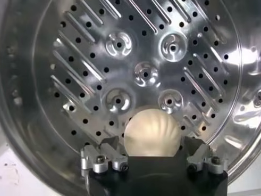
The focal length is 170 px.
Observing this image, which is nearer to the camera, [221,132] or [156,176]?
[156,176]

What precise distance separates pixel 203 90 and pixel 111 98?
0.130 m

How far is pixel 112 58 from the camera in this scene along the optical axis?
22.5cm

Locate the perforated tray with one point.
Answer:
(147, 69)

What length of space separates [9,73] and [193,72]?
0.211 meters

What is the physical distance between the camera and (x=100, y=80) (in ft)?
0.750

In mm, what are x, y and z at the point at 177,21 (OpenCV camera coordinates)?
(62, -100, 223)

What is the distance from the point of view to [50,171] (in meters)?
0.172

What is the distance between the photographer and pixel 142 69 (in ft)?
0.752

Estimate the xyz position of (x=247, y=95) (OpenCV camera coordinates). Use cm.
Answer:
(16.0, -0.3, 22.5)

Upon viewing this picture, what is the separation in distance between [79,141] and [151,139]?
96 mm

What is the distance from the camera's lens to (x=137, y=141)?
23.6cm

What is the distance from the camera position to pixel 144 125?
0.238 meters

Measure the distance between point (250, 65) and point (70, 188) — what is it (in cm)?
26.1

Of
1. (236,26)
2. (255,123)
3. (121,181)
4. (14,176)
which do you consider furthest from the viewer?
(14,176)

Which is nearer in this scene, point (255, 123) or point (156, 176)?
point (156, 176)

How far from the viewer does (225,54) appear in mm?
237

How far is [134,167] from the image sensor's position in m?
0.149
